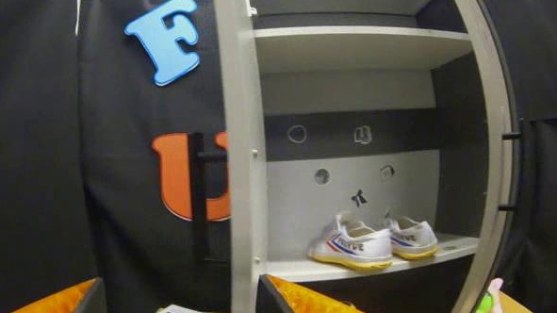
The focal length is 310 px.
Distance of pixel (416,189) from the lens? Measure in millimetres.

781 mm.

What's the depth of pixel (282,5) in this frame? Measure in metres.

0.654 m.

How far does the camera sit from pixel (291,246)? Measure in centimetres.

75.7 cm.

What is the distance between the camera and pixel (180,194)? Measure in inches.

38.6 in.

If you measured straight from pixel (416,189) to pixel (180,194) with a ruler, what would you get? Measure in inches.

29.5 in.

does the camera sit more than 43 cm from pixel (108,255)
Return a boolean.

True

